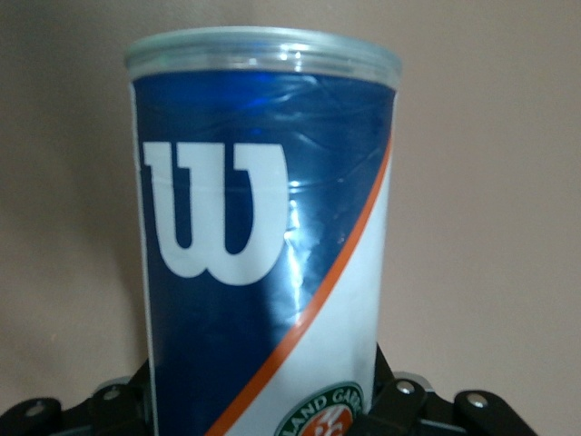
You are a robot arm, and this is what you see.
**Question:** Given the can at x=262, y=227 and the surface at x=496, y=103, return the one closer to the camera.
**Answer:** can at x=262, y=227

**Question:** depth from camera for the surface at x=168, y=133
[meters] Leave out the unit.
**Answer:** 0.082

**Question:** For the log: distance between the surface at x=346, y=273 and the can at x=262, y=227 (meters)? Leave out the unit.
**Answer:** 0.025

**Question:** How far away does the surface at x=208, y=138 sit from the point where this was shot (meters)? Leave out the unit.
**Answer:** 0.078

**Question:** Compared with the surface at x=500, y=44, is the surface at x=352, y=248 farther from the camera?
**Answer:** No.

**Question:** how far is the surface at x=168, y=133 from the surface at x=500, y=44 in real life
[meters] Leave out the unit.
**Answer:** 0.238

**Question:** please estimate depth for the surface at x=346, y=273
[meters] Leave out the unit.
**Answer:** 0.090

